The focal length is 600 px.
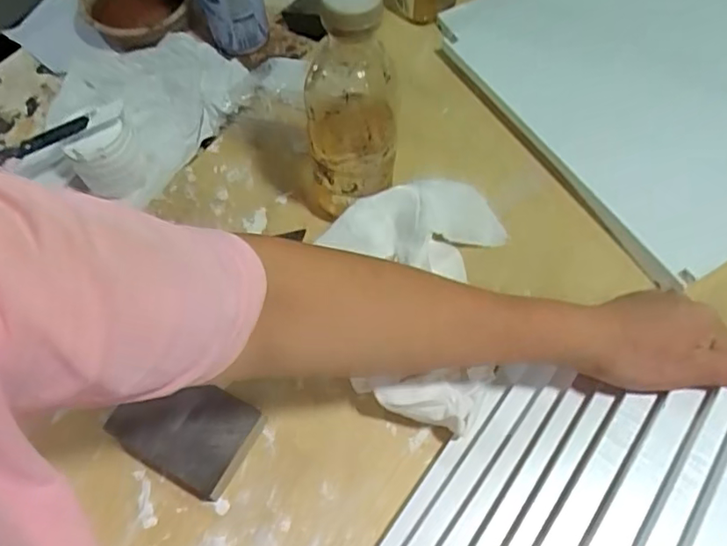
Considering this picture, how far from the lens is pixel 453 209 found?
0.529 metres

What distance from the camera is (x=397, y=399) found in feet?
1.405

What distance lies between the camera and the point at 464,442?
436mm

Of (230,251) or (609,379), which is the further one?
(609,379)

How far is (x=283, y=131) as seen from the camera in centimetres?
61.3

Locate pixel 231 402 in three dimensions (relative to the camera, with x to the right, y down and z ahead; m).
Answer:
(-0.102, 0.100, 0.454)

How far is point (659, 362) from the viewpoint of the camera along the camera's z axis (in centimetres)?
37.7

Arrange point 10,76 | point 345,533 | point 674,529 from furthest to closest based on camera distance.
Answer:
point 10,76 → point 345,533 → point 674,529

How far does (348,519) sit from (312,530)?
0.028 meters

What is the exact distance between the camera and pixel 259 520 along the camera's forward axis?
0.430 m

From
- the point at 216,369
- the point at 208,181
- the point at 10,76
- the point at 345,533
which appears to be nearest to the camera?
the point at 216,369

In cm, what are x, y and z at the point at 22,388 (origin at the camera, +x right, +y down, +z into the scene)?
(-13.1, 4.4, 22.4)

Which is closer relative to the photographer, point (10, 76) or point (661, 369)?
point (661, 369)

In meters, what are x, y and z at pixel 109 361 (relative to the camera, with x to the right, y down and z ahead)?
(-0.105, 0.037, 0.241)

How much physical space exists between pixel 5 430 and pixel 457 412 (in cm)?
28.4

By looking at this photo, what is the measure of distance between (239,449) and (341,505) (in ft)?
0.285

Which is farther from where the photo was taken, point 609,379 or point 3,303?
point 609,379

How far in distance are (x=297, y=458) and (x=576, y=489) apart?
20.4 cm

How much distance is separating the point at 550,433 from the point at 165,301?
280mm

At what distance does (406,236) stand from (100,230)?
302mm

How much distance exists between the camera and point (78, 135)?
560mm

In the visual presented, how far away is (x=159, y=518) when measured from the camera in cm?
43.0

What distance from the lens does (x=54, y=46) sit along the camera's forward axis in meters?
0.769
